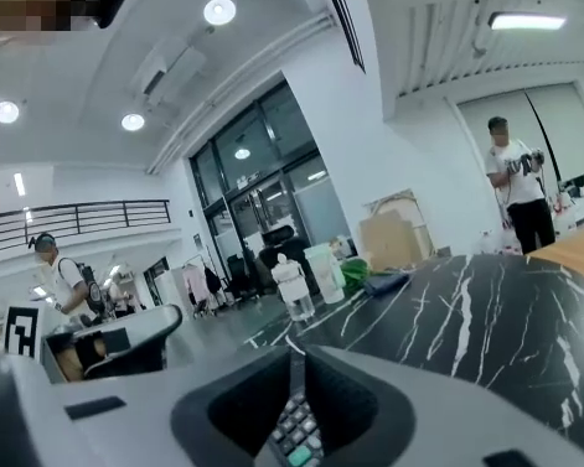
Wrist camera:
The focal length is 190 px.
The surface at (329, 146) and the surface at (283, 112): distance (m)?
1.53 m
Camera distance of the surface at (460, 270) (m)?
0.41 m
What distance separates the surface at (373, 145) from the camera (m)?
2.79 m
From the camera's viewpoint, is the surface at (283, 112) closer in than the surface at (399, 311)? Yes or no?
no
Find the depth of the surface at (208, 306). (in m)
4.09 m
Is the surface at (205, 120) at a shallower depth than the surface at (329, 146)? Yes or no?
no
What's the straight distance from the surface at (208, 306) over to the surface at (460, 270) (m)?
4.75 m
